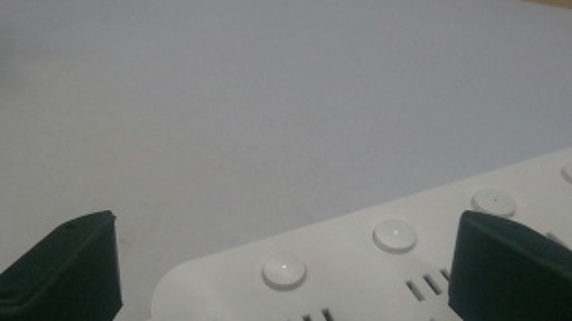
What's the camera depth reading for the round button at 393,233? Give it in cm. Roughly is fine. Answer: about 14 cm
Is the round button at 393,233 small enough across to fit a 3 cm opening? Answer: yes
